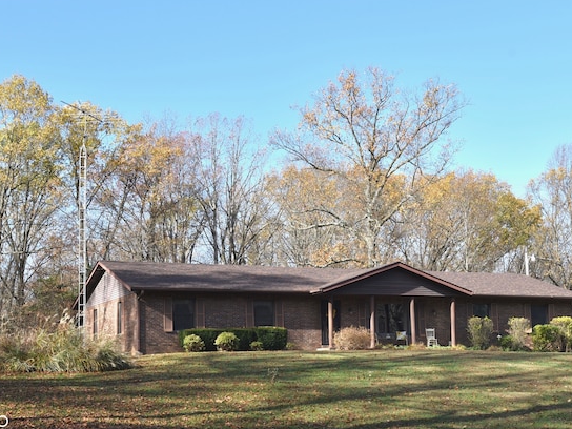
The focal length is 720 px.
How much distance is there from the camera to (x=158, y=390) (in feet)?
49.1

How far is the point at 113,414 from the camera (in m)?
12.1

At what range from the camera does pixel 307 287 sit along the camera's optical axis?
2976 cm

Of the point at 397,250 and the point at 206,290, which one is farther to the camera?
the point at 397,250

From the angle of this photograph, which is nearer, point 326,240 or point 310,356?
point 310,356

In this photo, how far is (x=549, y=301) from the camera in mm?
33434

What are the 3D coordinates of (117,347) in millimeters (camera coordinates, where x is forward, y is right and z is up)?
(20015, -4673, -3686)

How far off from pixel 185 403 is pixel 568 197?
136 feet

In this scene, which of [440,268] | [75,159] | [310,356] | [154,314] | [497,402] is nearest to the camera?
[497,402]

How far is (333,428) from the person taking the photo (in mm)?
11876

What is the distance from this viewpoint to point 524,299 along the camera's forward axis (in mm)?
32972

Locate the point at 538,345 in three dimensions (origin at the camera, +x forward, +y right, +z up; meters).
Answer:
(30.07, 10.70, -5.54)

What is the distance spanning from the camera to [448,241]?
4864cm

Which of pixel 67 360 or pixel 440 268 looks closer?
pixel 67 360

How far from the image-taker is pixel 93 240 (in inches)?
1766

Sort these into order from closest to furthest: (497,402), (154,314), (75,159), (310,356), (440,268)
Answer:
(497,402)
(310,356)
(154,314)
(75,159)
(440,268)

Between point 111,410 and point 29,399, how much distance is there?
6.38ft

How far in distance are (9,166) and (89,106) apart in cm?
688

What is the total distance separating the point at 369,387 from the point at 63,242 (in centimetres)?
3145

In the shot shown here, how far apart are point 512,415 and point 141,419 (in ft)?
22.1

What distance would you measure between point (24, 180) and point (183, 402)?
28.1m

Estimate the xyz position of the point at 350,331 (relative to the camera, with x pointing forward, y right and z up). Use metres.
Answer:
(28.10, 2.54, -4.60)

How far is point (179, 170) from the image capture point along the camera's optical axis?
44.2m
